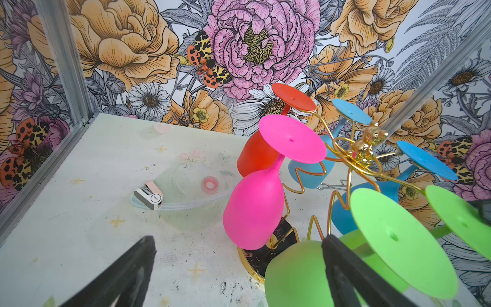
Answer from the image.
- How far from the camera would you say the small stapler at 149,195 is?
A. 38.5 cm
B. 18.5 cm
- A
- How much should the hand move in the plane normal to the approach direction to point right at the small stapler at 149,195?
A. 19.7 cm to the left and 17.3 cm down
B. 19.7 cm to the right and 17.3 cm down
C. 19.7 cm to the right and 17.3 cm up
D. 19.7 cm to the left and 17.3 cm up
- A
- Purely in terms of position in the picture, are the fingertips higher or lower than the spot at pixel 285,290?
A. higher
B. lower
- A
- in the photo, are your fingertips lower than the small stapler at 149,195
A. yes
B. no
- A
